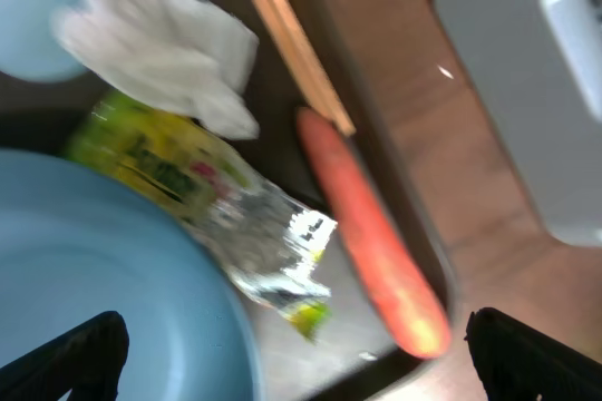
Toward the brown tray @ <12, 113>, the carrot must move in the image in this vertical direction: up.
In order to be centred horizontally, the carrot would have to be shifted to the left.
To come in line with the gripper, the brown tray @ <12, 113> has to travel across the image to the right.
